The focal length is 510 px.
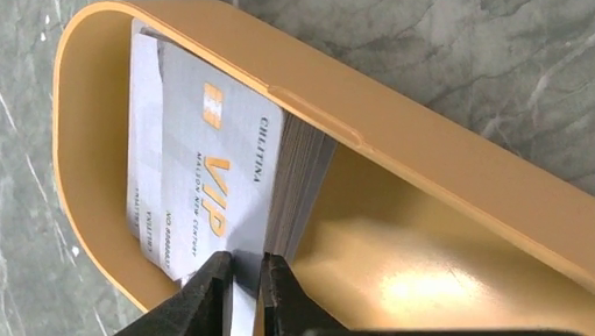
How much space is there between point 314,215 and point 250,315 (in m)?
0.039

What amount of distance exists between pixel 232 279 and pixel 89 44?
0.087 meters

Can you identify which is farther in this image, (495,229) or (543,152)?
(543,152)

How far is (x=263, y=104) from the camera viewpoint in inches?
5.05

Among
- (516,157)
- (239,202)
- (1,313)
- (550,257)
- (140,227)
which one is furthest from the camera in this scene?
(1,313)

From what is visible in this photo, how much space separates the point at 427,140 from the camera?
0.114 m

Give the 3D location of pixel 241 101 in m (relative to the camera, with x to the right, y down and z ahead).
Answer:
(-0.015, -0.017, 0.133)

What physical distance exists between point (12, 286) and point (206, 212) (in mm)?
295

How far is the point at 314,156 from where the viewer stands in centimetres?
14.5

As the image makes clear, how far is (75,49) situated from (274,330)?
0.111 metres

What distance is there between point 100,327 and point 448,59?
0.263m

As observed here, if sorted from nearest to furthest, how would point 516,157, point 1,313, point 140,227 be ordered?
point 516,157 → point 140,227 → point 1,313

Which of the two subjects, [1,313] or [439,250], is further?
[1,313]

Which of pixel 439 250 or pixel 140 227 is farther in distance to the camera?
pixel 140 227

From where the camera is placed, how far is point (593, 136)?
0.119m

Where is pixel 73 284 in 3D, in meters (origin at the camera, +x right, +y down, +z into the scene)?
(-0.140, 0.073, 0.303)

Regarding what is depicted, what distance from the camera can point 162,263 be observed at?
183mm

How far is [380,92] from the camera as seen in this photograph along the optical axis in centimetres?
13.1

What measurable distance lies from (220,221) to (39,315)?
277 millimetres

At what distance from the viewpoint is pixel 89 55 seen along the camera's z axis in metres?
0.161

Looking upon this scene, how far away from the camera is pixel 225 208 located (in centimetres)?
15.0

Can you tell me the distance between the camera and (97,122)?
18.0 cm

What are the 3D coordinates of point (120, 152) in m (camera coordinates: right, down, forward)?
(-0.069, -0.006, 0.192)
